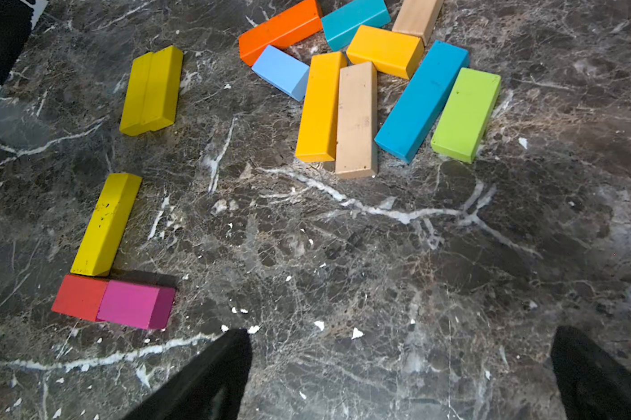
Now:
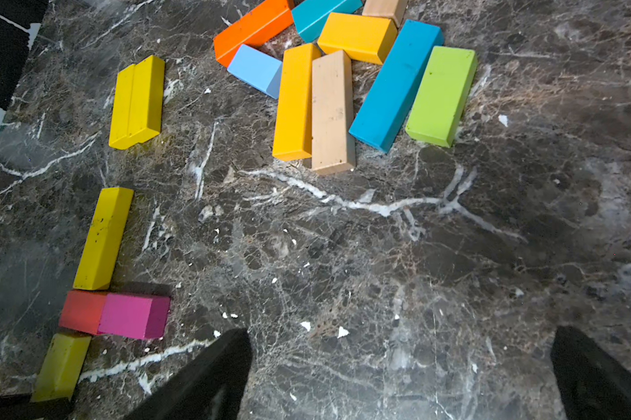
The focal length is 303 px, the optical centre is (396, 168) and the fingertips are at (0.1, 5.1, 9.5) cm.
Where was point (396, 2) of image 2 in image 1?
[426, 22]
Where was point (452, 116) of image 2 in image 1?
[477, 134]
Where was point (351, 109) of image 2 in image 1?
[376, 118]
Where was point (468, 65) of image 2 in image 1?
[494, 88]
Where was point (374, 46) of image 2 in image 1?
[403, 61]
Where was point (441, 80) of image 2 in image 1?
[468, 100]
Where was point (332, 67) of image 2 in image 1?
[360, 77]
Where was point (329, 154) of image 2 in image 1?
[353, 159]
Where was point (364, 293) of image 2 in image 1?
[380, 297]
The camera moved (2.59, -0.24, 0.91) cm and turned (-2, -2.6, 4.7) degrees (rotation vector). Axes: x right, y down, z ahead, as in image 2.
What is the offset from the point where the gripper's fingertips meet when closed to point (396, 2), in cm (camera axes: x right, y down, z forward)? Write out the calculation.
Same point in image 1: (426, 22)
Lens distortion: small
Corrected for the turn = (426, 22) rotated by (2, 2.6, -4.7) degrees = (428, 5)
Parallax in x = 428 - 396 = 32 px
Pixels from centre = 428 - 396 = 32 px
Depth = (focal length * move right - pixels from centre * move ahead) / parallax = (303 * 2.59 - 32 * 0.91) / 32 = (784.77 - 29.12) / 32 = 755.65 / 32 = 23.6 cm
Right of the camera ≈ 0.0 cm
Down from the camera ≈ -12.2 cm
Offset = (right, down, depth) - fingertips = (0.0, -12.2, 23.6) - (0.1, 5.1, 9.5) = (-0.1, -17.3, 14.1) cm
Would closing now pinch that exact spot? no
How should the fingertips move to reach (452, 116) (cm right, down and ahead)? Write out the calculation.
Same point in image 1: (477, 134)
Lens distortion: small
Corrected for the turn = (477, 134) rotated by (2, 2.6, -4.7) degrees = (489, 116)
Parallax in x = 489 - 452 = 37 px
Pixels from centre = 489 - 396 = 93 px
Depth = (focal length * move right - pixels from centre * move ahead) / parallax = (303 * 2.59 - 93 * 0.91) / 37 = (784.77 - 84.63) / 37 = 700.14 / 37 = 18.9 cm
Right of the camera ≈ 3.5 cm
Down from the camera ≈ -3.0 cm
Offset = (right, down, depth) - fingertips = (3.5, -3.0, 18.9) - (0.1, 5.1, 9.5) = (3.4, -8.1, 9.4) cm
Would closing now pinch that exact spot? no
